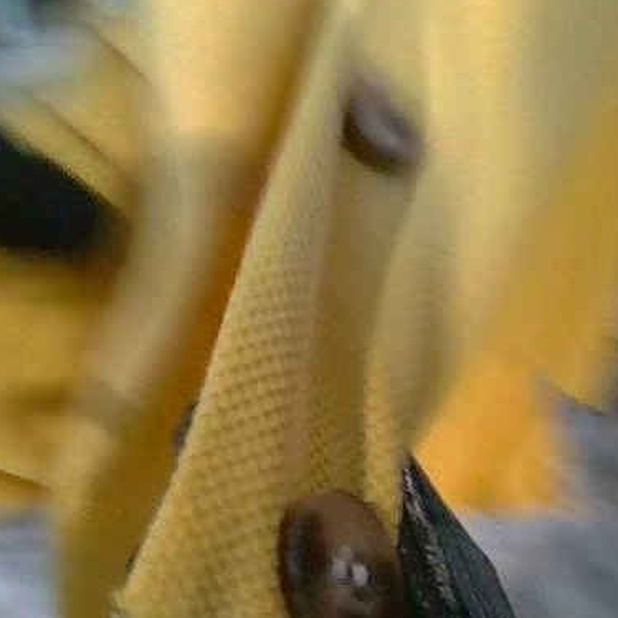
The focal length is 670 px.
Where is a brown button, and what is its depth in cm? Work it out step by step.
Location: (339, 564)
Edges: (281, 586), (398, 565)
Size in the image = √((398 − 281)² + (586 − 565)²) = 119 px
True size ≈ 1.1 cm
Distance from the camera = focal length × true size / size in the image = 670 × 1.1 / 119 = 6.2 cm
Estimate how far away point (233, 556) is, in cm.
6.1
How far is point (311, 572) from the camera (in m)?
0.061
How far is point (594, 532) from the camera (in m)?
0.950
